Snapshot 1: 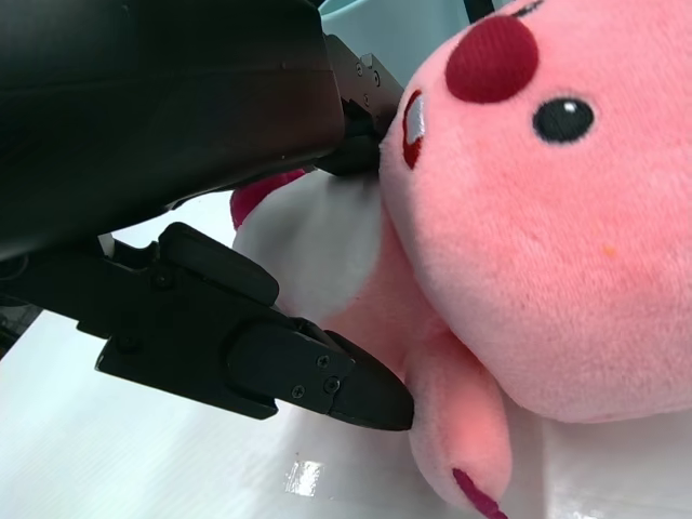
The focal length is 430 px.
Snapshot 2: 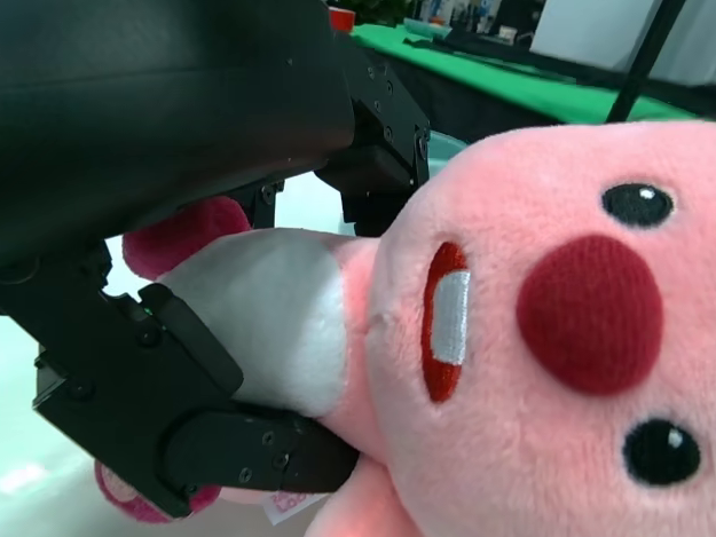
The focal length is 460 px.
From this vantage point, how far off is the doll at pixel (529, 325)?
6.7 cm
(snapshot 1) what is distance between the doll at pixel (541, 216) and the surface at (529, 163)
1.0 cm
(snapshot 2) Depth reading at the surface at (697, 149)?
6.8 cm
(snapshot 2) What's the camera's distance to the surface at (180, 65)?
6.2 cm
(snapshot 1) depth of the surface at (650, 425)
11.6 cm
